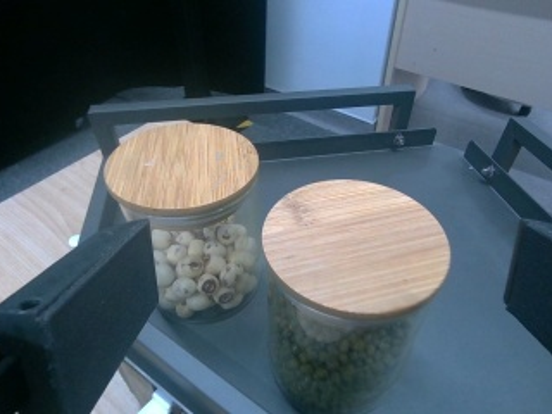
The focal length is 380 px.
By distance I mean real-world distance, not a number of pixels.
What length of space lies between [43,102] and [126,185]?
1629mm

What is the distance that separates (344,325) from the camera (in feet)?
0.358

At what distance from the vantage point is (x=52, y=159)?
1.547m

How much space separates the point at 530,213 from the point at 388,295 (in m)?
0.192

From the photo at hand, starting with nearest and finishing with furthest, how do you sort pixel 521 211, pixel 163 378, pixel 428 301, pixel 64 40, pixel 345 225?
pixel 428 301, pixel 345 225, pixel 163 378, pixel 521 211, pixel 64 40

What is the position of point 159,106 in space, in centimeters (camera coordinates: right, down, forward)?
(-7.9, -6.9, 26.2)

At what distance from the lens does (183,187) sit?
0.143m

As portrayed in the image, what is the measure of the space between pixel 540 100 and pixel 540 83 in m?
0.064

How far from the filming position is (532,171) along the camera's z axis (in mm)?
1543

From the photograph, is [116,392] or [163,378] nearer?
[163,378]

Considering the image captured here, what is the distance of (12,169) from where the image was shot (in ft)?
4.887

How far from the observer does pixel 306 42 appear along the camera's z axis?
1646mm

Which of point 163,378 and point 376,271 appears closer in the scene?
point 376,271

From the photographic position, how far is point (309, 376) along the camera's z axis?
138 mm

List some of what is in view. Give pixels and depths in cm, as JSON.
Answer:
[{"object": "grey tray", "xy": [487, 345], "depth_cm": 17.7}, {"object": "pale-seed jar", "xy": [194, 233], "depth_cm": 15.2}]

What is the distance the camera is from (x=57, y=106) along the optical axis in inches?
60.46

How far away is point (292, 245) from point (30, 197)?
1.457 feet

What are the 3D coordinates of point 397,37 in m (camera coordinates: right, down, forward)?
(0.479, -0.667, 1.443)
